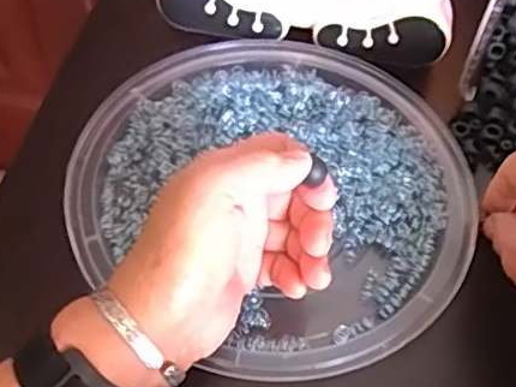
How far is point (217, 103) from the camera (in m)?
0.40
